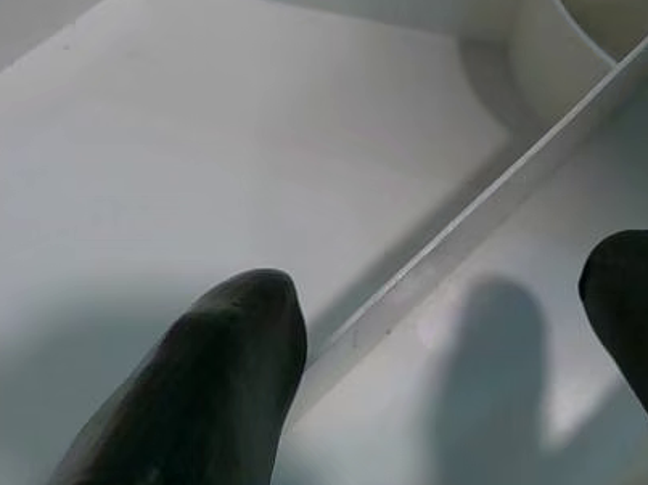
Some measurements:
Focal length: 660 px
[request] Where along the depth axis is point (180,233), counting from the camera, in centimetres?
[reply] around 15.1 cm
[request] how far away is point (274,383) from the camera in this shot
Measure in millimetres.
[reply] around 85 mm
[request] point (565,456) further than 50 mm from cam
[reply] yes
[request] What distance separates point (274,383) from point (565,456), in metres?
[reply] around 0.068 m
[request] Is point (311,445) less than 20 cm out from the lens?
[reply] yes
